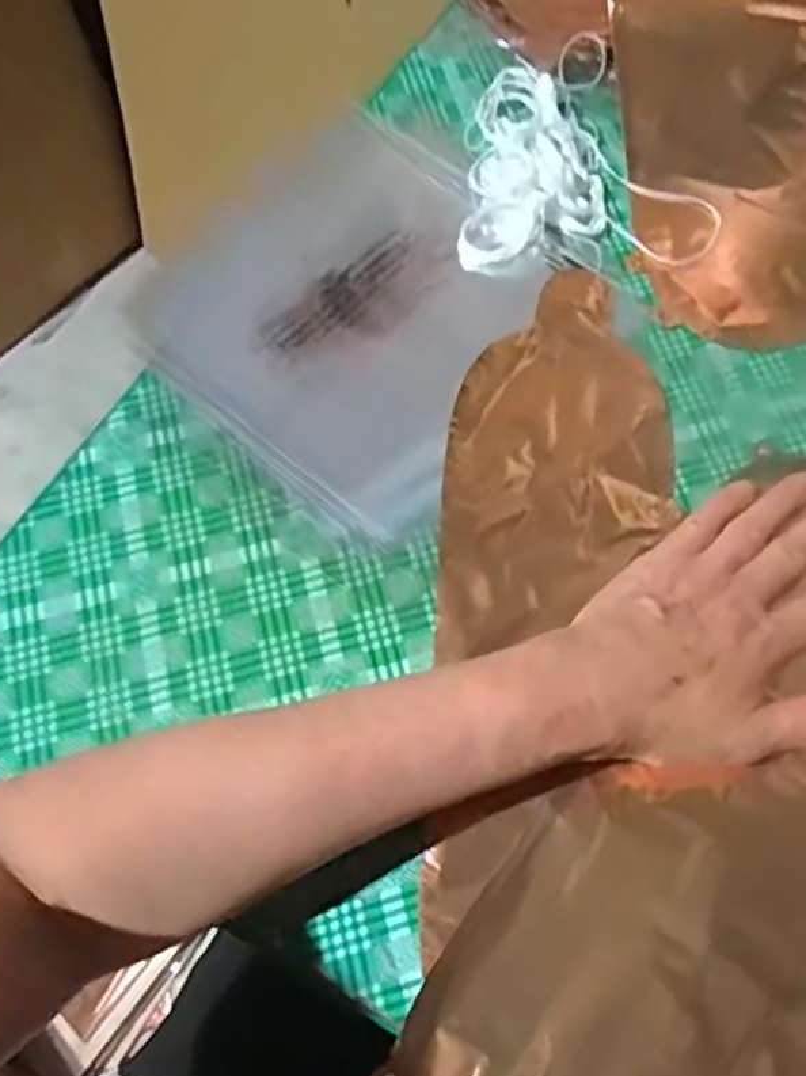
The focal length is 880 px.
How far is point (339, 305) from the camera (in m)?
0.488
